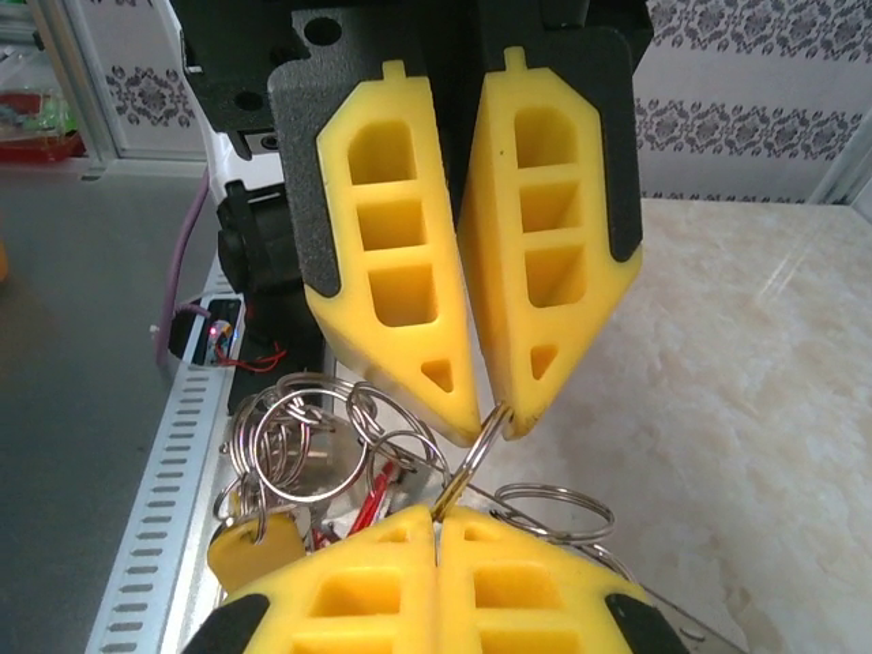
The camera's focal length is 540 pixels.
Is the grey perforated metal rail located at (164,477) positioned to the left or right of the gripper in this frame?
Left.
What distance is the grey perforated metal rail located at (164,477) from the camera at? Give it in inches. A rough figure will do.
15 inches.
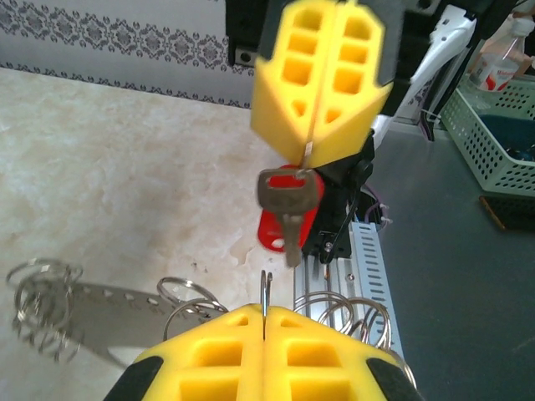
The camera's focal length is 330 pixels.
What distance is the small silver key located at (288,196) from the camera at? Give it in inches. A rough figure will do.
5 inches.
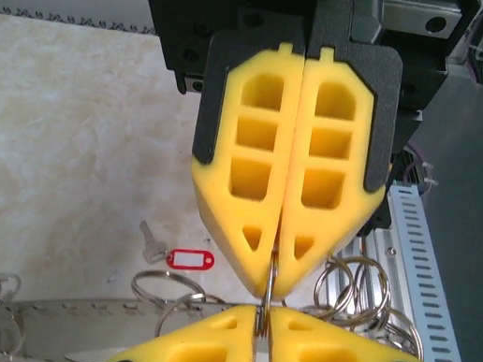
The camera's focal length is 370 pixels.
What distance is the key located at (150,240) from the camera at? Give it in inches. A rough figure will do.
15 inches.
